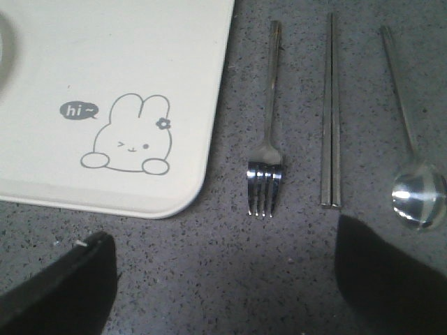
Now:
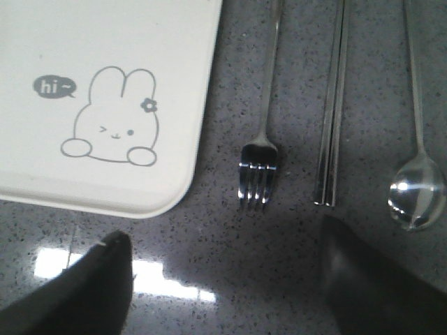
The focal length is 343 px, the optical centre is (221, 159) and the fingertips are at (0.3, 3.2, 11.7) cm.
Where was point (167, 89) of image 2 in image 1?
[180, 110]
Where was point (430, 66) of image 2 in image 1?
[414, 88]
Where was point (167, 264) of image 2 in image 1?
[178, 268]
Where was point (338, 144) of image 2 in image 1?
[339, 152]
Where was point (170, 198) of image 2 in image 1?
[181, 201]
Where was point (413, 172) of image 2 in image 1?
[413, 175]
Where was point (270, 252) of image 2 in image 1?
[281, 254]
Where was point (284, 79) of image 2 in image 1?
[284, 101]
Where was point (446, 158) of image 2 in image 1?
[442, 164]
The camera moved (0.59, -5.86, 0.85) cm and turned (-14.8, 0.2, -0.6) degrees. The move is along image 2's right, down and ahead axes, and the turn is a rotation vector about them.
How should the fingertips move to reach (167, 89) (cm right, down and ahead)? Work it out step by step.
In image 1: (180, 110)
Lens distortion: small
With the camera's turn undone = (180, 110) rotated by (14.8, -0.2, 0.6) degrees = (177, 13)
Shift in y = 13 - 89 = -76 px
Pixels from centre = 13 - 159 = -146 px
Depth = (focal length * move down - pixels from centre * move ahead) / shift = (343 * (-5.86) - (-146) * 0.85) / (-76) = (-2009.98 - (-124.1)) / (-76) = -1885.88 / (-76) = 24.8 cm
Right of the camera = (x - centre x) * depth / focal length = (167 - 221) * 24.8 / 343 = -3.9 cm
Down from the camera = (y - centre y) * depth / focal length = (89 - 159) * 24.8 / 343 = -5.1 cm
From the fingertips = (right, down, depth) - fingertips = (-3.9, -5.1, 24.8) - (0.3, 3.2, 11.7) = (-4.2, -8.3, 13.1) cm
Is that point where the fingertips would close? no
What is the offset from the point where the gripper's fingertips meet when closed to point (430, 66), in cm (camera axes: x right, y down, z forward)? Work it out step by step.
In image 1: (414, 88)
Lens distortion: small
With the camera's turn undone = (414, 88) rotated by (14.8, -0.2, 0.6) degrees = (432, -9)
Shift in y = -9 - 66 = -75 px
Pixels from centre = -9 - 159 = -168 px
Depth = (focal length * move down - pixels from centre * move ahead) / shift = (343 * (-5.86) - (-168) * 0.85) / (-75) = (-2009.98 - (-142.8)) / (-75) = -1867.18 / (-75) = 24.9 cm
Right of the camera: about 15.0 cm
Down from the camera: about -6.7 cm
From the fingertips = (right, down, depth) - fingertips = (15.0, -6.7, 24.9) - (0.3, 3.2, 11.7) = (14.7, -9.9, 13.2) cm
Is that point where the fingertips would close? no
